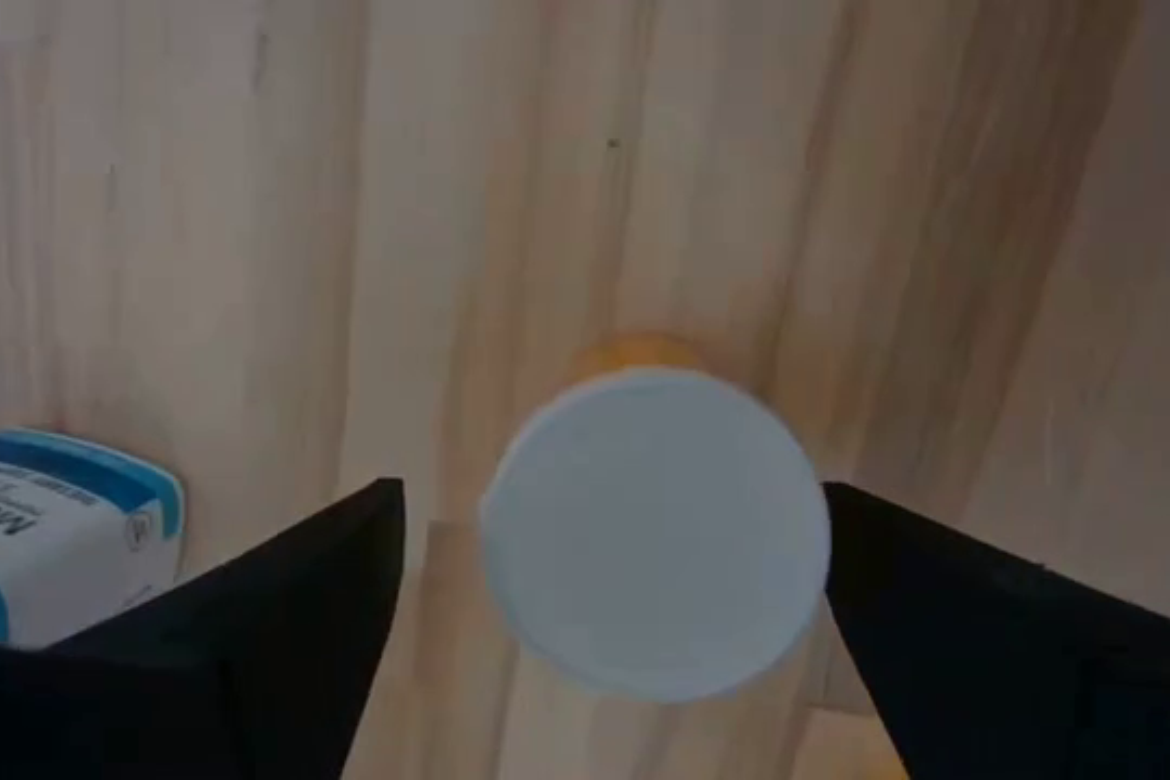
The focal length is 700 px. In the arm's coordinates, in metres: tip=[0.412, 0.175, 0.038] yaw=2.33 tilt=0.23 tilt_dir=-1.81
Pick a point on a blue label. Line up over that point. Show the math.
Blue label: pixel (14, 531)
Where the gripper would land: (624, 518)
Gap right in the image ~ -0.112 m
Gap up in the image ~ -0.008 m
Image right, in the arm's axes = (cos(yaw), sin(yaw)) = (cos(2.33), sin(2.33)) = (-0.688, 0.725)
Image up, in the arm's axes = (-sin(yaw), cos(yaw)) = (-0.725, -0.688)
Move = gap right * image right + gap up * image up = -0.112 * (-0.688, 0.725) + (-0.008) * (-0.725, -0.688) = (0.083, -0.076) m
Goal = tip + move = (0.412, 0.175) + (0.083, -0.076) = (0.495, 0.099) m
Length of the move = sqrt(0.083**2 + (-0.076)**2) = 0.113 m
Lined up to begin with (within 0.02 m)? 0.113 >= 0.02, so no
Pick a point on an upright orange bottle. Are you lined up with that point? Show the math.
Upright orange bottle: pixel (657, 527)
Where the gripper would land: (624, 518)
Gap right in the image ~ 0.004 m
Gap up in the image ~ 0.006 m
Image right, in the arm's axes = (cos(yaw), sin(yaw)) = (cos(2.33), sin(2.33)) = (-0.688, 0.725)
Image up, in the arm's axes = (-sin(yaw), cos(yaw)) = (-0.725, -0.688)
Move = gap right * image right + gap up * image up = 0.004 * (-0.688, 0.725) + 0.006 * (-0.725, -0.688) = (-0.007, -0.001) m
Goal = tip + move = (0.412, 0.175) + (-0.007, -0.001) = (0.405, 0.174) m
Length of the move = sqrt((-0.007)**2 + (-0.001)**2) = 0.007 m
Lined up (within 0.02 m)? 0.007 < 0.02, so yes
